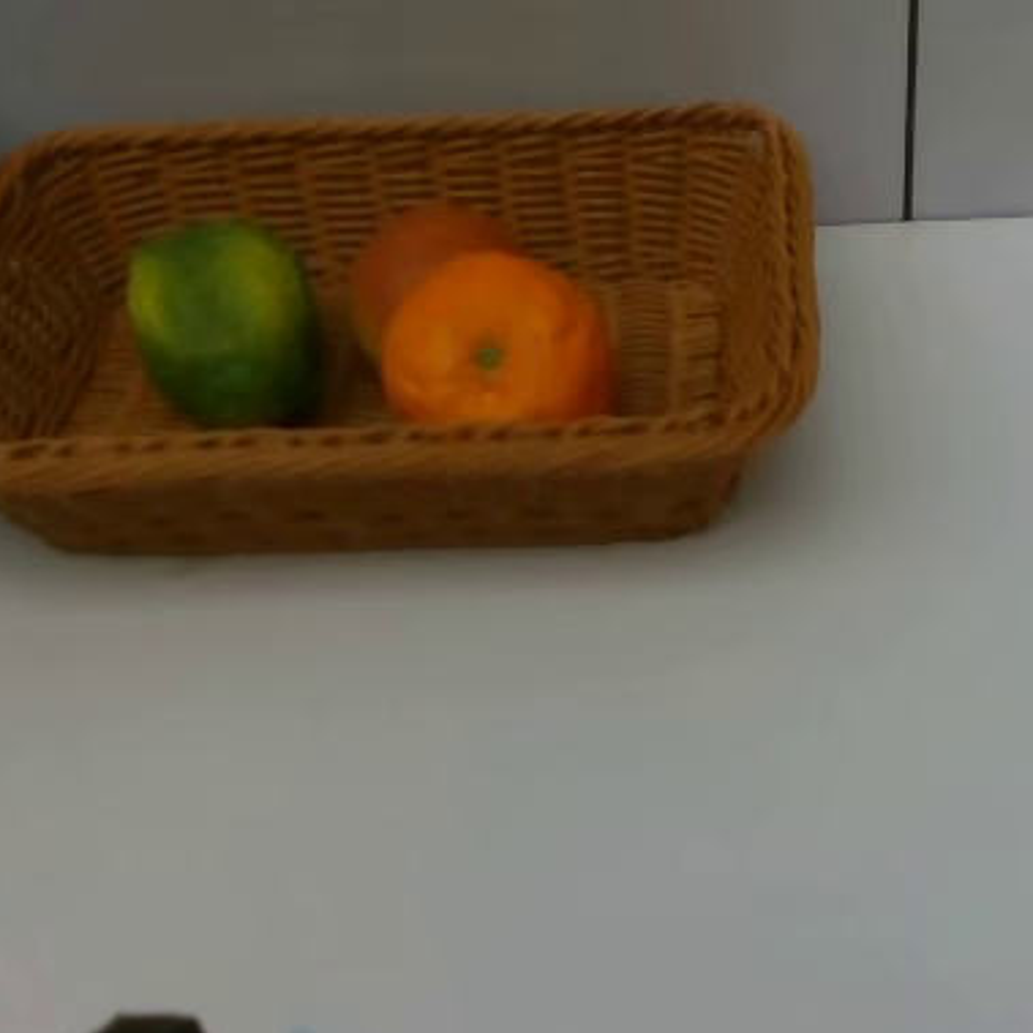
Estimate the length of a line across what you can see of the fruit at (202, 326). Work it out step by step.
Real size ≈ 5.9 cm
Edge pixels: (134, 334), (318, 314)
Size in the image = √((318 − 134)² + (334 − 314)²) = 185 px
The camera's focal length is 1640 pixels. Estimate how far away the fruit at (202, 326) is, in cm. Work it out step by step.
Depth = focal length × real size ÷ size in the image = 1640 × 5.9 ÷ 185 = 52.3 cm
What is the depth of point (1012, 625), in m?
0.520
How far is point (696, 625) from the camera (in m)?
0.528
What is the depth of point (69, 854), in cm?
47.5
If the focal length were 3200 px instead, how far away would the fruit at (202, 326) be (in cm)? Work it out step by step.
Depth = focal length × real size ÷ size in the image = 3200 × 5.9 ÷ 185 = 102.1 cm
